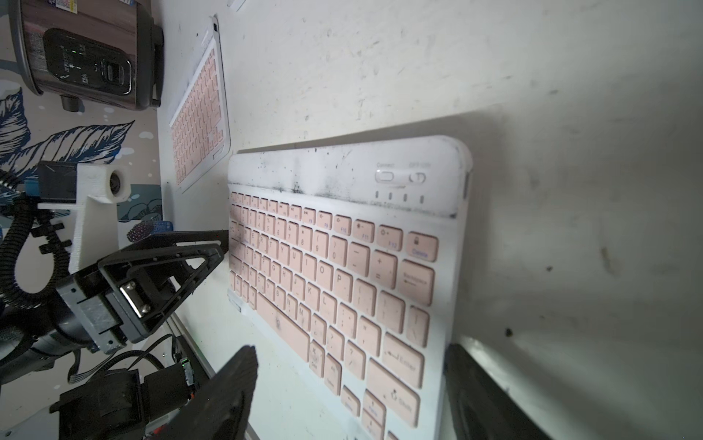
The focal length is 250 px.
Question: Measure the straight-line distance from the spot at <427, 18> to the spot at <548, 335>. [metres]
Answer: 0.128 metres

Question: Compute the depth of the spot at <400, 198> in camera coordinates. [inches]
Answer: 4.2 inches

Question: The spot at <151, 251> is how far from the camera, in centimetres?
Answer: 19.6 centimetres

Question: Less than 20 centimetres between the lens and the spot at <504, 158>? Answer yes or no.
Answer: yes

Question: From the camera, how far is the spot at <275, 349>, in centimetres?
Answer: 22.6 centimetres

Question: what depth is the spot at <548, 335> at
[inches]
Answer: 3.6 inches

